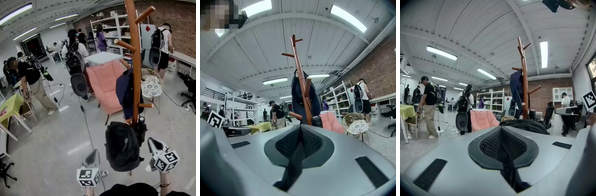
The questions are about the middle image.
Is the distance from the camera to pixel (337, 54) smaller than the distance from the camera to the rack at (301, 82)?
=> Nope
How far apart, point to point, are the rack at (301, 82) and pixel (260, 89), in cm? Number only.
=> 440.7
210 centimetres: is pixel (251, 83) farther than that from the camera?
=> Yep
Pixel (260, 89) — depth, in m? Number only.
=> 3.728
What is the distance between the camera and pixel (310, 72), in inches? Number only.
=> 111.1
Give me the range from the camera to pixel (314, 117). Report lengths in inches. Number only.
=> 8.8
